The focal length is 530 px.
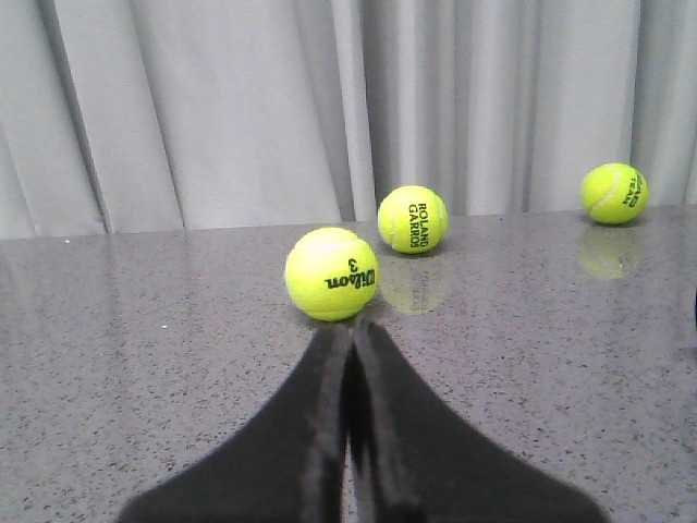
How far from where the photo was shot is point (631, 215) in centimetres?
56.7

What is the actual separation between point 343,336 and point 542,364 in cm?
24.6

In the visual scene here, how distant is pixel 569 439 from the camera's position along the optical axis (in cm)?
25.8

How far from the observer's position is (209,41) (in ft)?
1.994

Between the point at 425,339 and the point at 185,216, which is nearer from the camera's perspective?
the point at 425,339

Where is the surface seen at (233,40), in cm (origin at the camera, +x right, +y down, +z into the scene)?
(-13.0, -22.1, 60.5)

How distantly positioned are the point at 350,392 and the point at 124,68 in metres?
0.612

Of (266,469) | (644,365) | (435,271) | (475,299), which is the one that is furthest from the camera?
(435,271)

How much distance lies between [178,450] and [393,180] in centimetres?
46.3

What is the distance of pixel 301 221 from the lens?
0.676m

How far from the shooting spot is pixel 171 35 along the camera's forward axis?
0.610 metres

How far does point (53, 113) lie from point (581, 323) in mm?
610

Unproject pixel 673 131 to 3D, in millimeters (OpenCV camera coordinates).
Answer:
(371, -121, 616)

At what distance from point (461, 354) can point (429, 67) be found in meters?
0.388

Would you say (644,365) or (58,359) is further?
(58,359)

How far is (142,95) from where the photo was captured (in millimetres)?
627

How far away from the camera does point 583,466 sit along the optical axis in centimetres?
24.0

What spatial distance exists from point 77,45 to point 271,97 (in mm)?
220

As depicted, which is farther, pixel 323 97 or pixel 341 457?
pixel 323 97

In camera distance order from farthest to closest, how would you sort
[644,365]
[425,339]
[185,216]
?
[185,216] → [425,339] → [644,365]

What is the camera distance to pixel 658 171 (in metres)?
0.637

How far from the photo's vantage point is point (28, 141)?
0.645 meters

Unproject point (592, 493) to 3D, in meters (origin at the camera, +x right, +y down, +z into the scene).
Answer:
(0.102, 0.107, 0.225)
